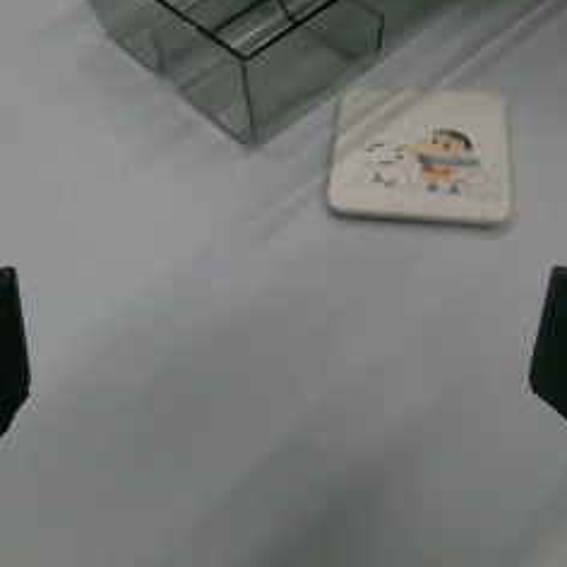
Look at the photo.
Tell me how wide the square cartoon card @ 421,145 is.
Best guess: 2.3 in.

